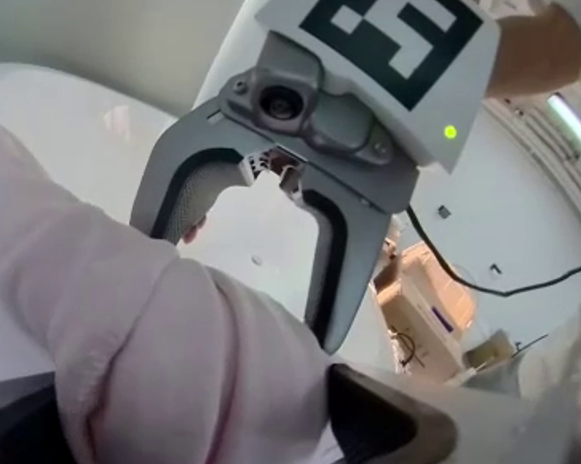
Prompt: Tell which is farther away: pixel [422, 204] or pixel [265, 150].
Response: pixel [422, 204]

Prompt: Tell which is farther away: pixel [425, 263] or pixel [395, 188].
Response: pixel [425, 263]

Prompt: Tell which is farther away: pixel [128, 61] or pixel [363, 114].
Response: pixel [128, 61]

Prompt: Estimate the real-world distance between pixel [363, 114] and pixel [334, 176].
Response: They're about 0.028 m apart.

